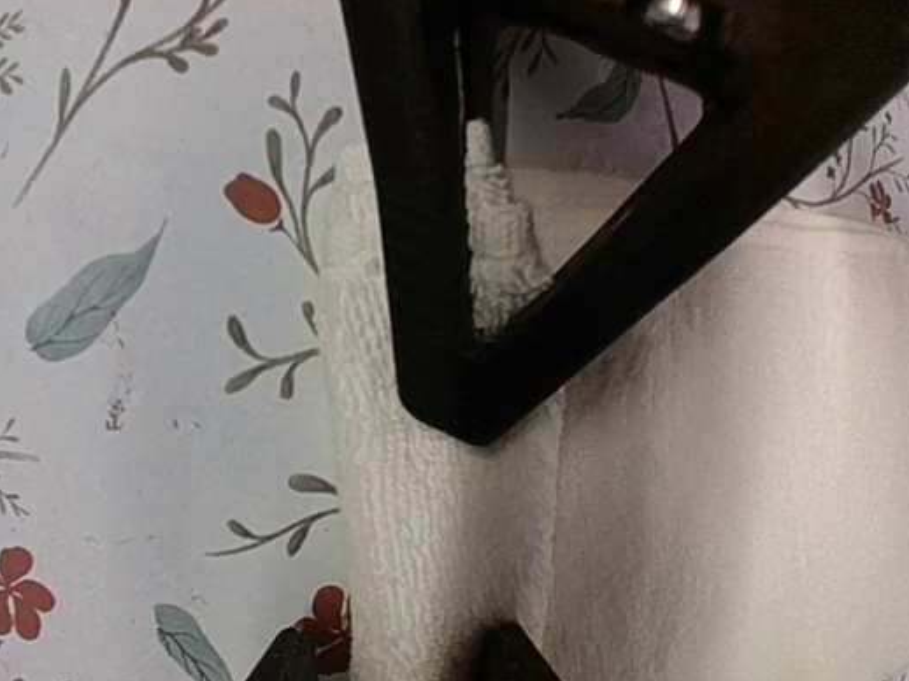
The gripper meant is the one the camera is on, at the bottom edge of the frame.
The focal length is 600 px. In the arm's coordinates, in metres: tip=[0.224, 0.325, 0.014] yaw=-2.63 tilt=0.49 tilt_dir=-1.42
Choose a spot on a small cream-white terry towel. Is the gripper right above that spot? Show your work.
Small cream-white terry towel: pixel (713, 525)
Where the gripper would land: (398, 651)
Error right in the image ≈ 0.070 m
Error up in the image ≈ 0.012 m
Image right, in the arm's axes = (cos(yaw), sin(yaw)) = (cos(-2.63), sin(-2.63)) = (-0.872, -0.490)
Image up, in the arm's axes = (-sin(yaw), cos(yaw)) = (0.490, -0.872)
Move = error right × image right + error up × image up = 0.070 × (-0.872, -0.490) + 0.012 × (0.490, -0.872) = (-0.055, -0.045) m
Goal = tip + move = (0.224, 0.325) + (-0.055, -0.045) = (0.169, 0.280) m
Distance to move = √((-0.055)² + (-0.045)²) = 0.071 m
Lined up (within 0.02 m)? 0.071 ≥ 0.02, so no
